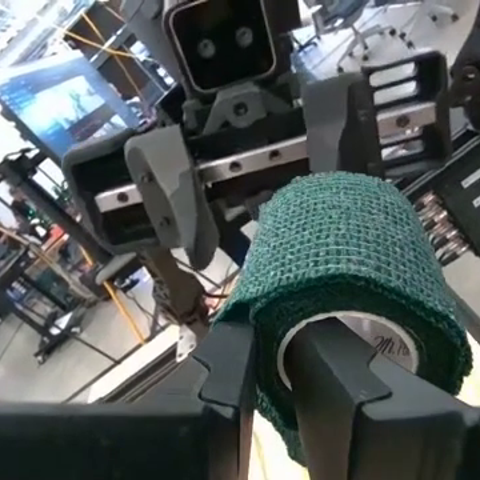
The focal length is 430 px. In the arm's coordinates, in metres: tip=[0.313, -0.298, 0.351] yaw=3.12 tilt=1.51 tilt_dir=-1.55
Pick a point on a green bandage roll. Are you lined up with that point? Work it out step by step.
Green bandage roll: pixel (347, 288)
Spot straight below the gripper: (275, 319)
Gap right in the picture ≈ 0.021 m
Gap up in the picture ≈ -0.016 m (as if seen from straight overhead; perspective puts the point's pixel above the landing spot)
Picture right, in the arm's axes = (cos(yaw), sin(yaw)) = (cos(3.12), sin(3.12)) = (-1.000, 0.022)
Picture up, in the arm's axes = (-sin(yaw), cos(yaw)) = (-0.022, -1.000)
Move = gap right × picture right + gap up × picture up = 0.021 × (-1.000, 0.022) + (-0.016) × (-0.022, -1.000) = (-0.021, 0.016) m
New position = tip + move = (0.313, -0.298) + (-0.021, 0.016) = (0.292, -0.282) m
Distance to move = √((-0.021)² + 0.016²) = 0.026 m
Lined up (within 0.02 m)? 0.026 ≥ 0.02, so no
